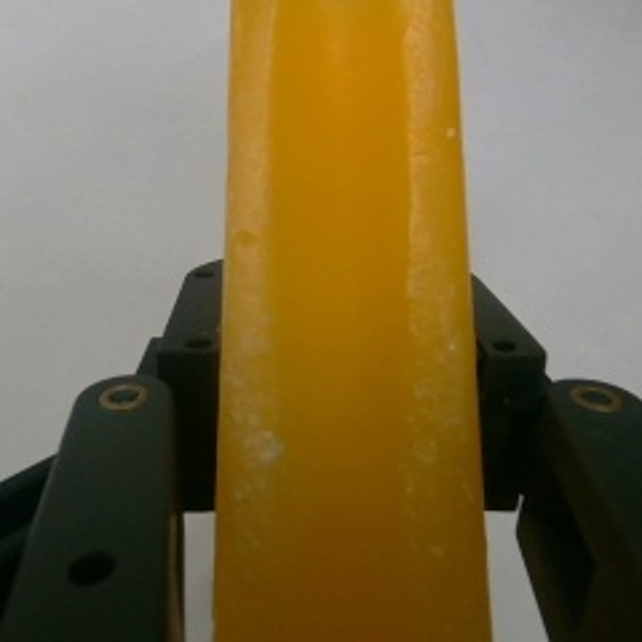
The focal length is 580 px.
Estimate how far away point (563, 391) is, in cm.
7.7
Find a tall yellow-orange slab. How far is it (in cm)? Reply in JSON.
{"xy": [349, 461], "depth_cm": 7.1}
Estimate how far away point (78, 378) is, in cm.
17.8
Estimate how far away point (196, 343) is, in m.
0.087
